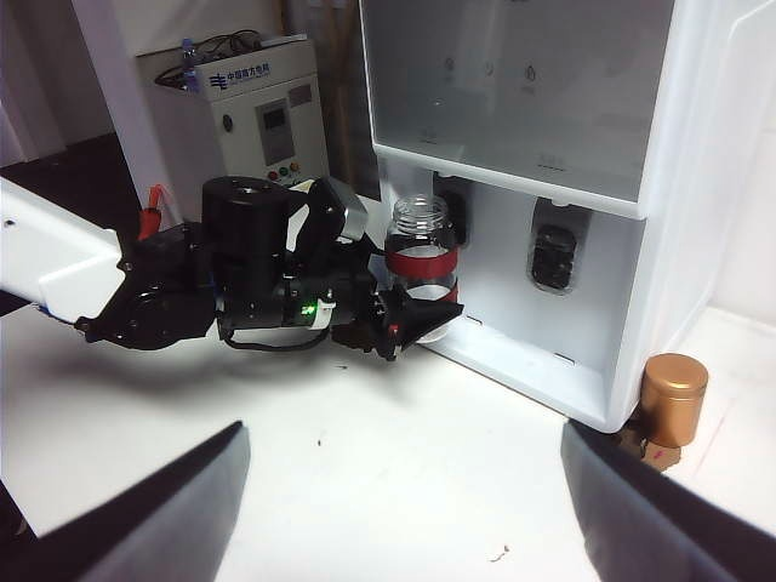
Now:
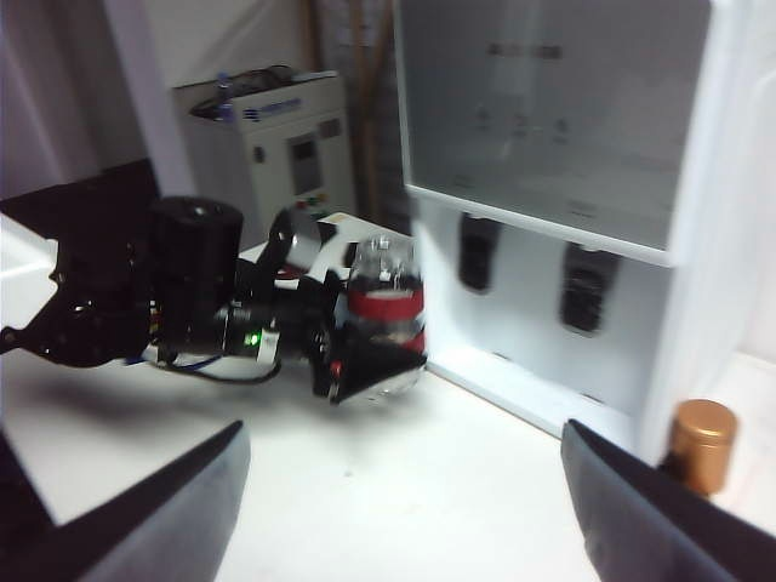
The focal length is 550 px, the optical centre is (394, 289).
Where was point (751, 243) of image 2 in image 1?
[720, 196]
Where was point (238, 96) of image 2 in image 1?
[204, 63]
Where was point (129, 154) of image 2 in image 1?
[92, 129]
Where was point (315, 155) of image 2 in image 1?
[287, 123]
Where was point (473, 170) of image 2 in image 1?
[441, 126]
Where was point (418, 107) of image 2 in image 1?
[383, 60]
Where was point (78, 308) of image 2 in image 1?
moved
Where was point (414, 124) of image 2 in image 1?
[379, 79]
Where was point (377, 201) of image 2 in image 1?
[352, 170]
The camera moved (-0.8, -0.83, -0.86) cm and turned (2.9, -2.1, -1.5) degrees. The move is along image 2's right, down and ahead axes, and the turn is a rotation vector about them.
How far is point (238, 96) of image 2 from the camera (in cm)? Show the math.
In image 1: (204, 63)
Lens distortion: small
Without the rotation = (204, 63) rotated by (-2.9, 2.1, 1.5) degrees = (235, 93)
Parallax in x = 235 − 238 = -3 px, too small to triangulate
Estimated depth ≈ 190.9 cm
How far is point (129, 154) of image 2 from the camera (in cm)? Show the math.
In image 1: (92, 129)
Lens distortion: small
Without the rotation = (92, 129) rotated by (-2.9, 2.1, 1.5) degrees = (125, 154)
Parallax in x = 125 − 129 = -4 px, too small to triangulate
Estimated depth ≈ 373.6 cm
